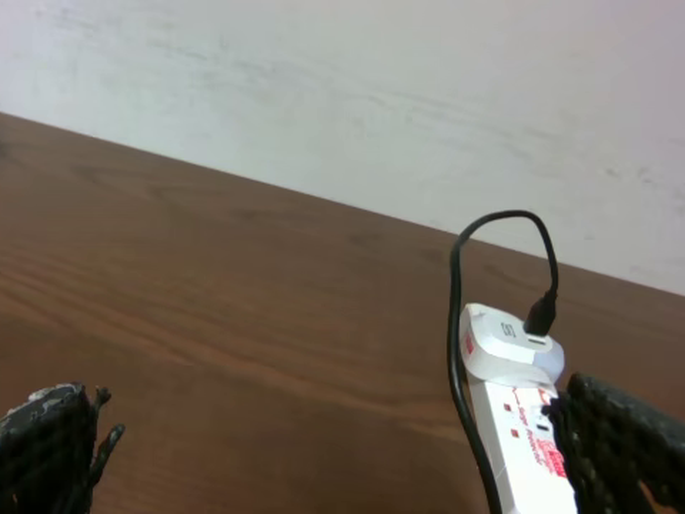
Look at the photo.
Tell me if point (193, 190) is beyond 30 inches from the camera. no
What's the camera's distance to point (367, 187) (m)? approx. 0.616 metres
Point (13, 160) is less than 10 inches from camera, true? no
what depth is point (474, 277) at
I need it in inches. approx. 20.1 inches
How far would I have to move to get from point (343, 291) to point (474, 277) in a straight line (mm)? approx. 162 millimetres
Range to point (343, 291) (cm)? approx. 43.4 centimetres
